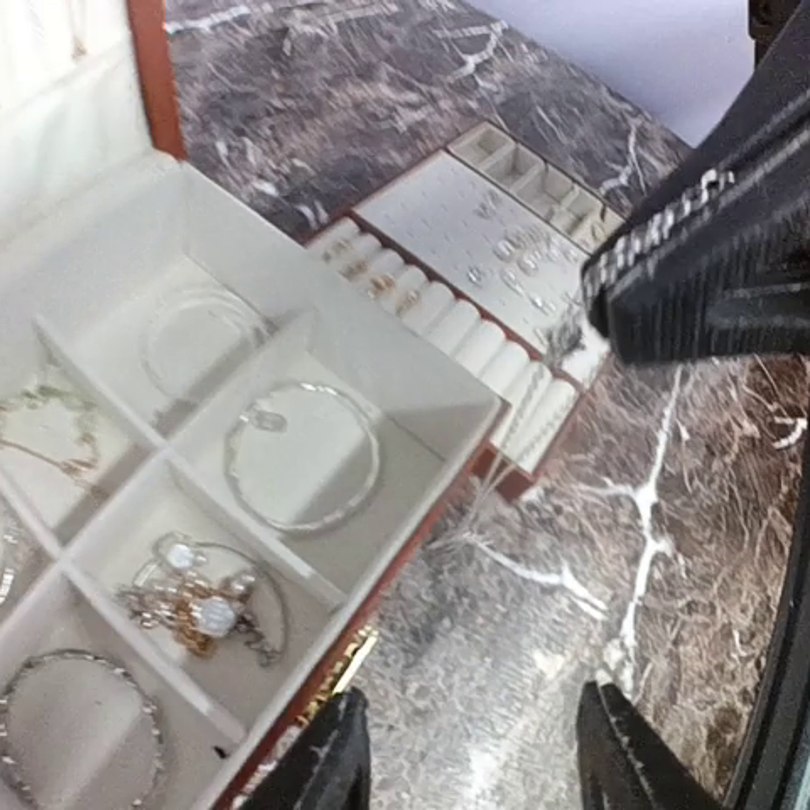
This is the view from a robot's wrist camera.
How far apart are the jaw tips and the mixed jewelry at pixel x=169, y=594?
[A] 14.7 cm
[B] 31.4 cm
[C] 10.0 cm
[D] 21.5 cm
Answer: [A]
Say whether the lid at pixel x=39, y=97 is left of the gripper.
[A] Yes
[B] No
Answer: [A]
How far ahead of your fingertips is the lid at pixel x=39, y=97, counting only the way the gripper faces?
[A] 86.5 cm
[B] 22.6 cm
[C] 44.2 cm
[D] 11.6 cm
Answer: [D]
